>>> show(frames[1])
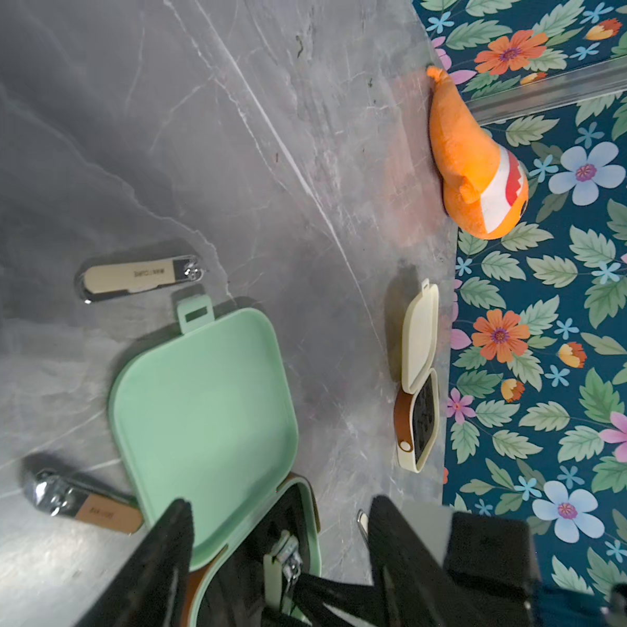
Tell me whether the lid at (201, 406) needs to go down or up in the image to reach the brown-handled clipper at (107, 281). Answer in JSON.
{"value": "up"}

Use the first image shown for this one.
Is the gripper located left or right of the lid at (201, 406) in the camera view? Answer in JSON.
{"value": "right"}

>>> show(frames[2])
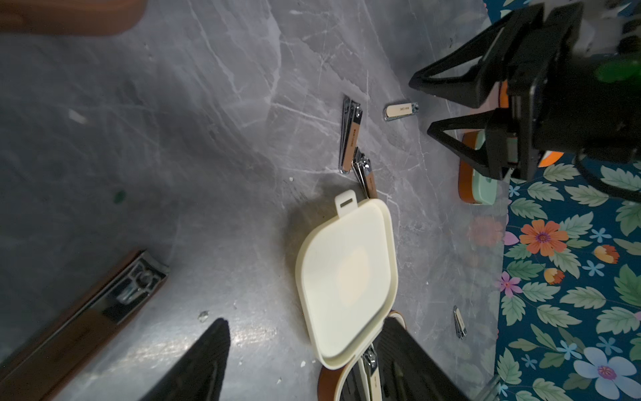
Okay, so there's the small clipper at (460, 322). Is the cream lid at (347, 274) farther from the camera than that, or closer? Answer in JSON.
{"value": "closer"}

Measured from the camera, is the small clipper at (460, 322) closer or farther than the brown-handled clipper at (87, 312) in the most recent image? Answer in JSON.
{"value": "farther"}

